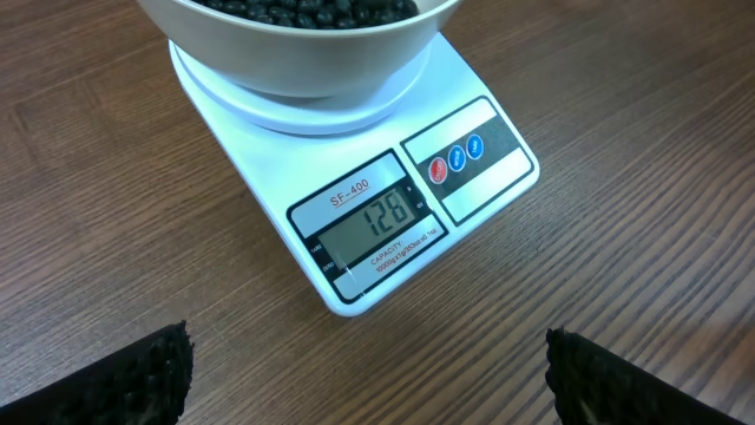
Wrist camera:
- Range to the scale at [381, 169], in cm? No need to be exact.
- 21 cm
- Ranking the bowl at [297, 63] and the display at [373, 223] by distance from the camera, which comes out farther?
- the display
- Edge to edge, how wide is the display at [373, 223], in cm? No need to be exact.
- 2 cm
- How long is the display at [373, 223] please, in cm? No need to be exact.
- 5 cm
